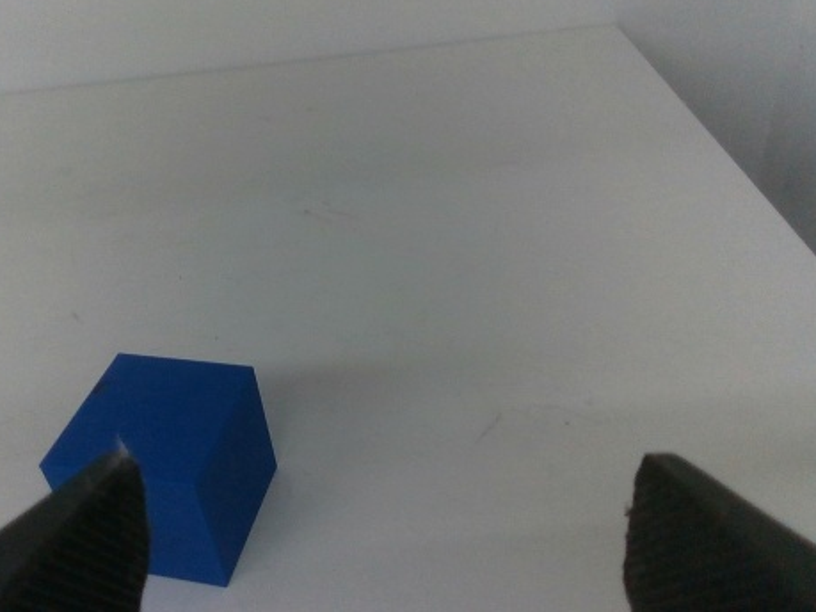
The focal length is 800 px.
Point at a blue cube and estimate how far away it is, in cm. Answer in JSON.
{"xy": [175, 408], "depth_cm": 24.5}
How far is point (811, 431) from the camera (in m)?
0.272
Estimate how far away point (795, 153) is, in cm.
61.0
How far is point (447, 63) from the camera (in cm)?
56.7
